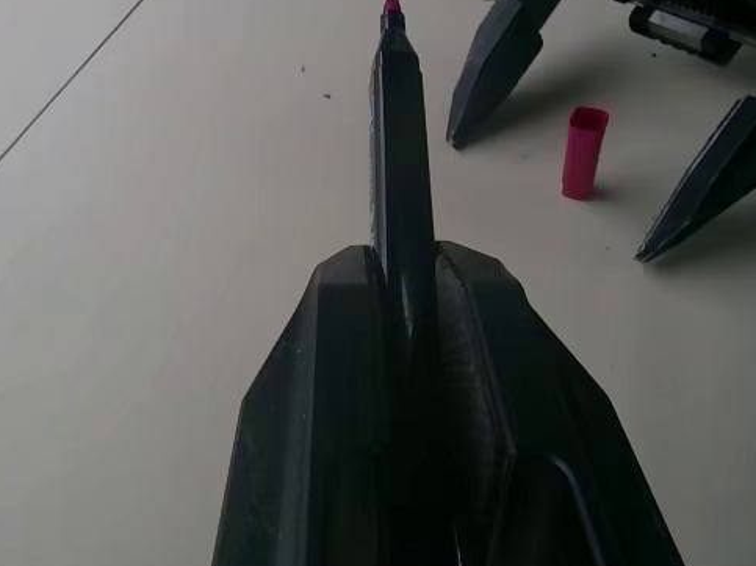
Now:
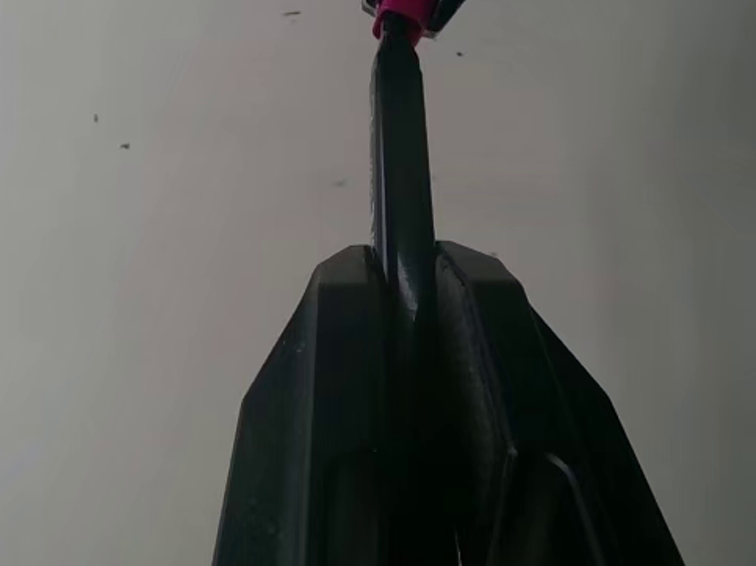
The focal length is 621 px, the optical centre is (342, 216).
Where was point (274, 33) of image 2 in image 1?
[470, 17]
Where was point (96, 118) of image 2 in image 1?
[299, 70]
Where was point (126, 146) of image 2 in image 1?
[327, 97]
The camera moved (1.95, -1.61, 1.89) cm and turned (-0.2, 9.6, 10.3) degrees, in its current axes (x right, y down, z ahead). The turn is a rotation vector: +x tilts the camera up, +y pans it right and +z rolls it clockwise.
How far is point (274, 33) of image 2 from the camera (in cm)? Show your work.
In image 1: (470, 17)
Lens distortion: small
With the camera's turn undone = (470, 17) rotated by (0.2, -9.6, -10.3) degrees = (328, 8)
Disparity in x = 328 - 274 = 54 px
Pixels from centre = 328 - 342 = -14 px
Depth = (focal length * move right - pixels from centre * move ahead) / disparity = (621 * 1.95 - (-14) * 1.89) / 54 = (1210.95 - (-26.46)) / 54 = 1237.41 / 54 = 22.9 cm
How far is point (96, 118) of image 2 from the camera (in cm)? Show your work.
In image 1: (299, 70)
Lens distortion: small
With the camera's turn undone = (299, 70) rotated by (0.2, -9.6, -10.3) degrees = (166, 83)
Disparity in x = 166 - 96 = 70 px
Pixels from centre = 166 - 342 = -176 px
Depth = (focal length * move right - pixels from centre * move ahead) / disparity = (621 * 1.95 - (-176) * 1.89) / 70 = (1210.95 - (-332.64)) / 70 = 1543.59 / 70 = 22.1 cm
